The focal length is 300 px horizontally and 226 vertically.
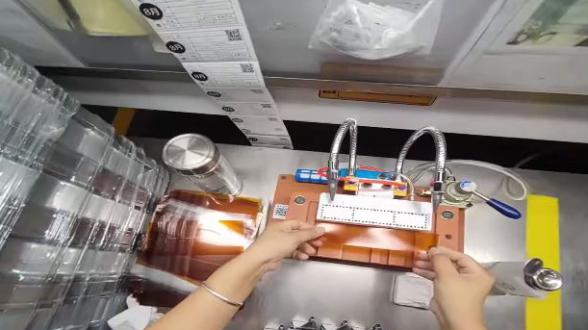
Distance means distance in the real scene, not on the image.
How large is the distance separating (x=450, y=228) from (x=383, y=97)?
0.902ft

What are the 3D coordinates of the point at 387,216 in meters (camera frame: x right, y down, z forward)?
(0.138, 0.102, 0.445)

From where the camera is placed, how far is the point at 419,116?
493mm

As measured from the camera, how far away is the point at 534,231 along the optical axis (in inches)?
20.96

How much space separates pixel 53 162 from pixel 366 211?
1.330 ft

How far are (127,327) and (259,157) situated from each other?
0.461 m

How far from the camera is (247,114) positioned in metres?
0.517

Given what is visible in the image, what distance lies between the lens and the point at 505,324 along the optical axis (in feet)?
1.477

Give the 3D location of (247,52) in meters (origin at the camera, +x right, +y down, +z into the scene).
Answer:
(-0.050, -0.153, 0.352)

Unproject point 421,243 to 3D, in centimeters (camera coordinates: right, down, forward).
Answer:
(19.2, 15.7, 44.1)

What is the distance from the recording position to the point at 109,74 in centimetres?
46.3

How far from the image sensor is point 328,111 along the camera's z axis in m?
0.491

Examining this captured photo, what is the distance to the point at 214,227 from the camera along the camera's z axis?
1.823 ft

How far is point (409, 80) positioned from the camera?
1.205 ft

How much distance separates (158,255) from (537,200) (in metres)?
0.696

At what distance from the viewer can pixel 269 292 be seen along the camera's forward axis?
0.608 metres
